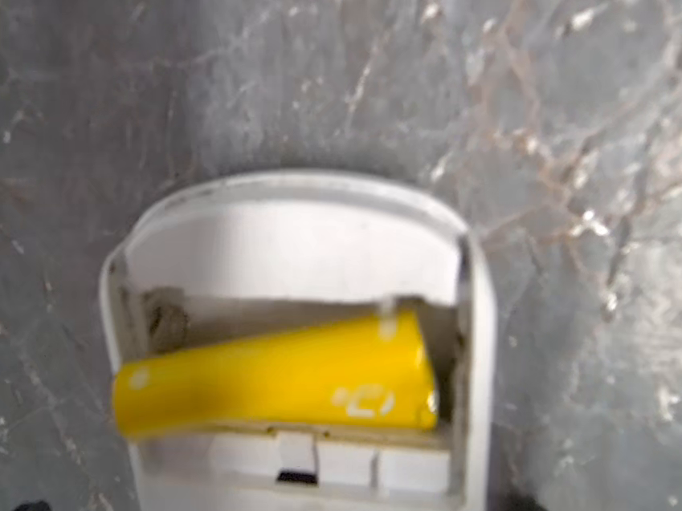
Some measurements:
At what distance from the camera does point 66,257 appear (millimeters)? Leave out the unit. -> 95
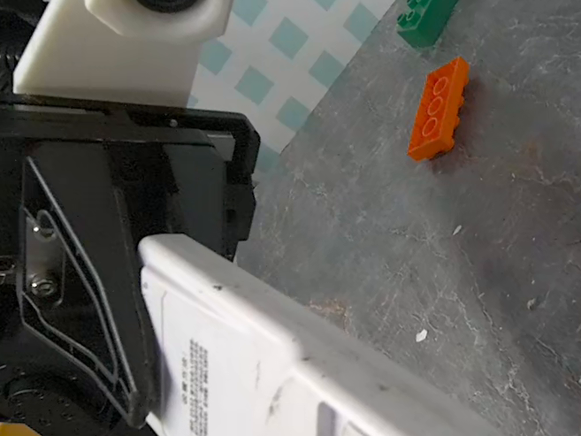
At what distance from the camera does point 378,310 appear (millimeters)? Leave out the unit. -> 352
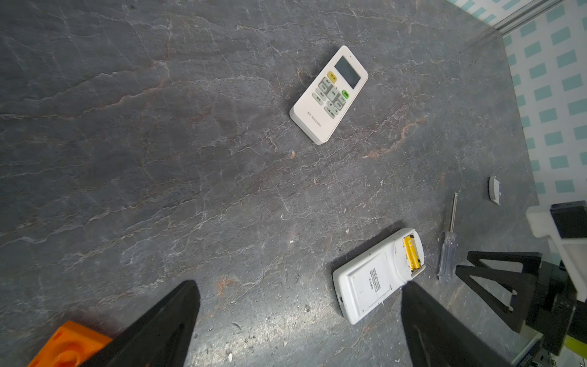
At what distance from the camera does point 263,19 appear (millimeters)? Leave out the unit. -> 244
